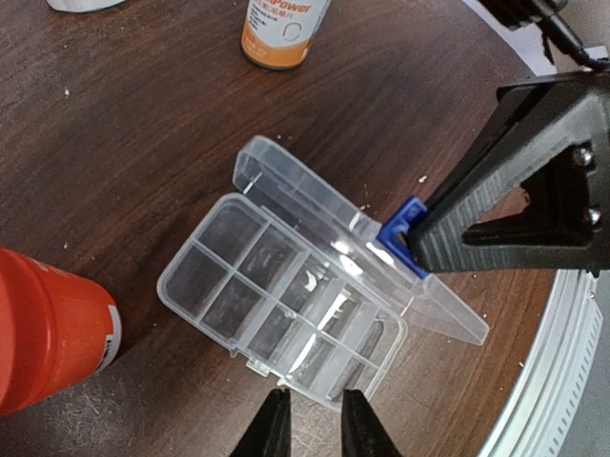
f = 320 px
So how far away from us is pixel <335, 18> in this picture?
=> 10.1 inches.
How far off is pixel <292, 294> from whoever took this picture?
=> 6.7 inches.
How long would a straight line from pixel <288, 287> to pixel <191, 288> be?
=> 2.1 inches.
Give me the range from the camera to pixel <91, 366>.
=> 4.1 inches.
Give the depth of pixel <303, 153> relative to the camera.
=> 8.1 inches.
Which one is more distant from the lens: pixel <288, 287> or pixel <496, 136>?
=> Pixel <288, 287>.
